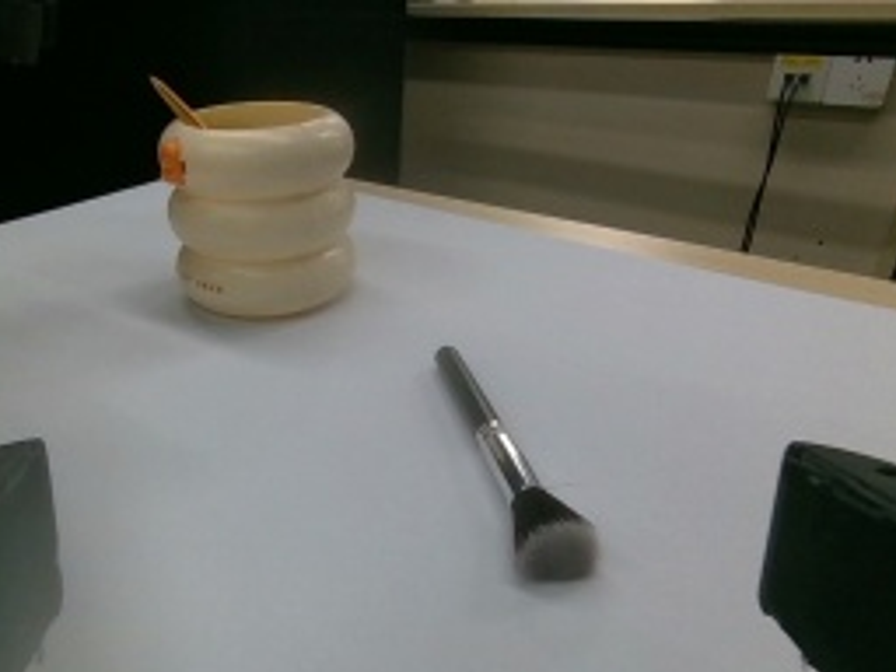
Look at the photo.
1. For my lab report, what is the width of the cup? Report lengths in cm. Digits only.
9.6
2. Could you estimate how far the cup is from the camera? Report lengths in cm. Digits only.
38.1
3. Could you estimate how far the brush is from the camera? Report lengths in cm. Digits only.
27.6
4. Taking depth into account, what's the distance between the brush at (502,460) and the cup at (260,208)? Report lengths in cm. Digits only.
18.8
